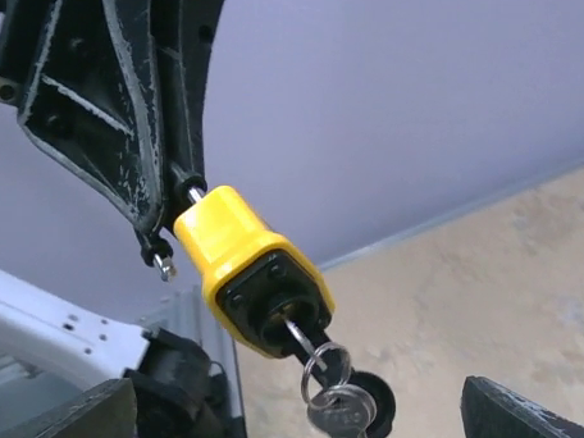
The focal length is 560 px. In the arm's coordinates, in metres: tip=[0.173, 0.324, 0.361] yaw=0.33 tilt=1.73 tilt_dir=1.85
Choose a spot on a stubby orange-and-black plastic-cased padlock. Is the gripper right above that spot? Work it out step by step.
Stubby orange-and-black plastic-cased padlock: at (264, 288)
Where the gripper would land: below the picture
Offset right in the picture ≈ 0.000 m
Offset up in the picture ≈ 0.015 m
Picture right, in the arm's axes = (cos(yaw), sin(yaw)) = (cos(0.33), sin(0.33)) = (0.946, 0.324)
Picture up, in the arm's axes = (-sin(yaw), cos(yaw)) = (-0.324, 0.946)
Move = offset right · picture right + offset up · picture up = 0.000 · (0.946, 0.324) + 0.015 · (-0.324, 0.946) = (-0.005, 0.014) m
Target = tip + move = (0.173, 0.324) + (-0.005, 0.014) = (0.168, 0.338) m
Distance to move = √((-0.005)² + 0.014²) = 0.015 m
Lined up (within 0.02 m)? 0.015 < 0.02, so yes
